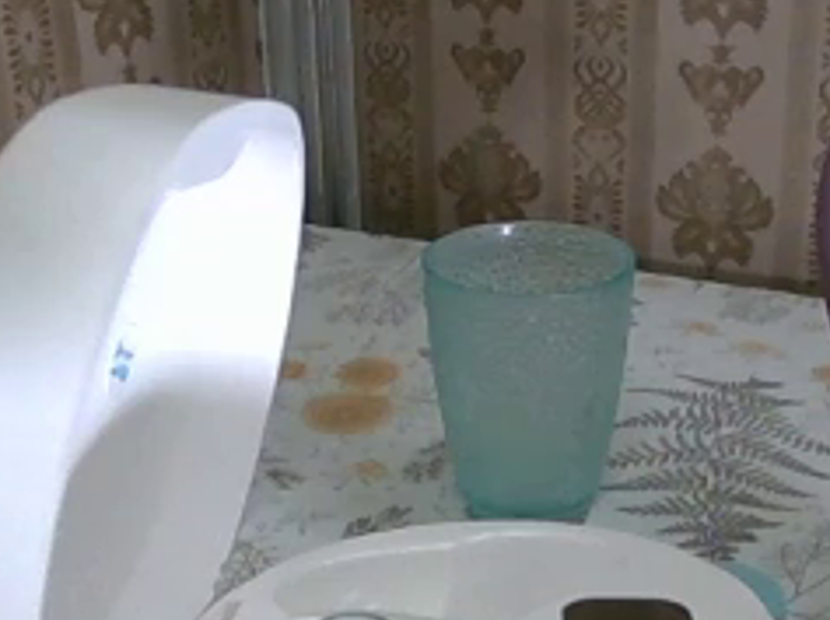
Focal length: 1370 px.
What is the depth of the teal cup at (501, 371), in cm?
49.6
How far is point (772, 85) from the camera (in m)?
0.74
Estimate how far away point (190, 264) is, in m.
0.10
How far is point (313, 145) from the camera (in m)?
0.86
